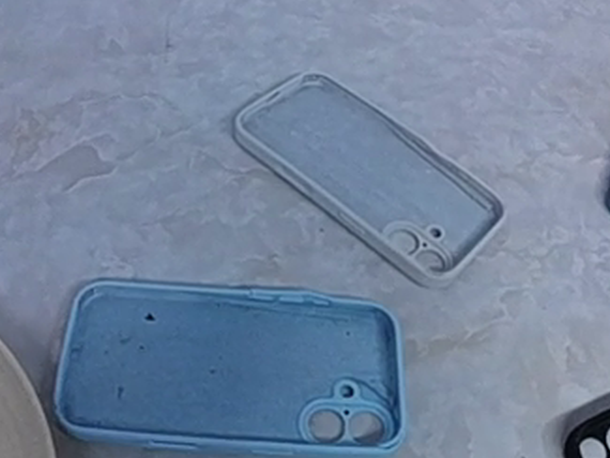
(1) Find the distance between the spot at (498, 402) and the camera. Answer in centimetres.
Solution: 29.4 centimetres.
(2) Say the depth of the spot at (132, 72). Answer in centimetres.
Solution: 39.9 centimetres.
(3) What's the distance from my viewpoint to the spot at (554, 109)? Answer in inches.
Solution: 16.7 inches.
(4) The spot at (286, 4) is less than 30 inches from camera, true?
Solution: Yes.
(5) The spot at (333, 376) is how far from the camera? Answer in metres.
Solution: 0.292 metres.
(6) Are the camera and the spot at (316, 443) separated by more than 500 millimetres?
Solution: No.
